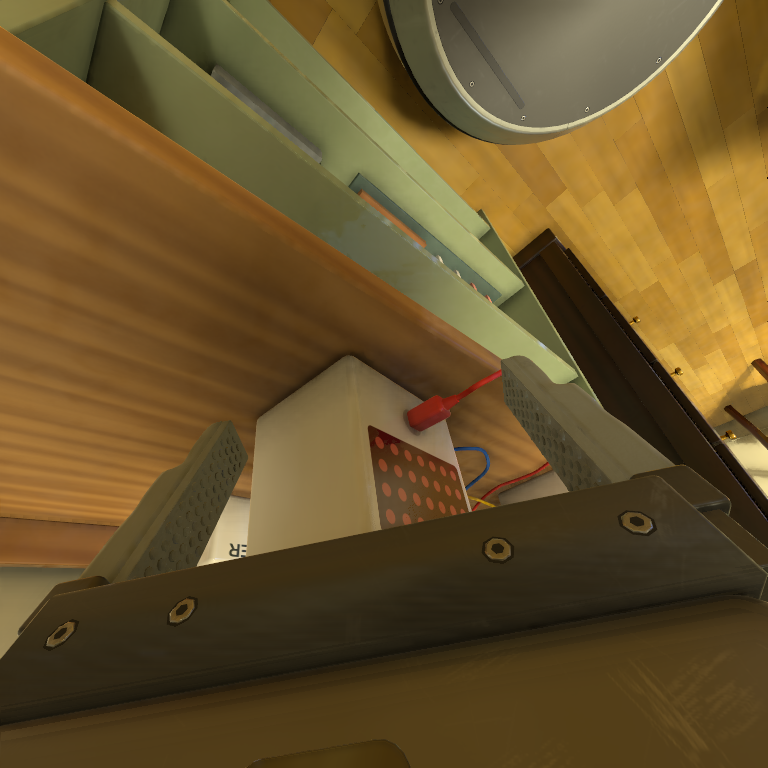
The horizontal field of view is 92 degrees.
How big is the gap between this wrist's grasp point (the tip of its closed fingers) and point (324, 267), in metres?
0.096

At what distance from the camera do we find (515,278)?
795 millimetres

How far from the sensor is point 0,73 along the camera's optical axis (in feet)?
0.414

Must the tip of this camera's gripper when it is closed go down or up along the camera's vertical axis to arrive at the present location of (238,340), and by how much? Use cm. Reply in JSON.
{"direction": "up", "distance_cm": 3.9}

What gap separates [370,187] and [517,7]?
30.9cm

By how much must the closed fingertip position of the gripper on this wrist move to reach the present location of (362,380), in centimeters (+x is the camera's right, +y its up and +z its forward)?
(-0.8, 1.3, 9.9)

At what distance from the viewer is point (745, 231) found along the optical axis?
1.212m

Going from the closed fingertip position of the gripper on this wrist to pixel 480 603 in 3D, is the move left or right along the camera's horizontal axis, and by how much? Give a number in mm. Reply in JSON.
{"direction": "right", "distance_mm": 19}

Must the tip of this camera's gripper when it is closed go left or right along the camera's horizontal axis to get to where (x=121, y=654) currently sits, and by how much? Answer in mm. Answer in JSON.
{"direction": "left", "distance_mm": 32}

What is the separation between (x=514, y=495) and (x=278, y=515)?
1.284 feet

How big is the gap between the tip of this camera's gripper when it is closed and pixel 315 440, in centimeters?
10.0

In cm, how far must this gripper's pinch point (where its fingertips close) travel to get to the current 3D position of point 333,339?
10.8

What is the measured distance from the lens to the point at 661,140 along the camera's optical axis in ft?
3.090

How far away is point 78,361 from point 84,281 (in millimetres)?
69

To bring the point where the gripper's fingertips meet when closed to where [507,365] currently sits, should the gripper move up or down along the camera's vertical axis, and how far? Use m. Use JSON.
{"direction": "up", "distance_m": 0.018}

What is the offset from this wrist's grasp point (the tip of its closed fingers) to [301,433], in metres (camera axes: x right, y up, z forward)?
(-0.051, -0.023, 0.101)

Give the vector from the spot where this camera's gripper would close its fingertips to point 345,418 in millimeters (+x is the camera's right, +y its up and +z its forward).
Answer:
(-18, -11, 77)

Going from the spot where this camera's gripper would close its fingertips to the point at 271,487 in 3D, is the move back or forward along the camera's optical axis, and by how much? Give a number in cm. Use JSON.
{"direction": "forward", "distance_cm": 9.9}

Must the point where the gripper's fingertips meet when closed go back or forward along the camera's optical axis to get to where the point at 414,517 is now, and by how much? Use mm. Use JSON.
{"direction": "forward", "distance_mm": 68}

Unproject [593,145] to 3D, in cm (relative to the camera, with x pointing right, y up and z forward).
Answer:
(52.9, 60.2, 92.8)
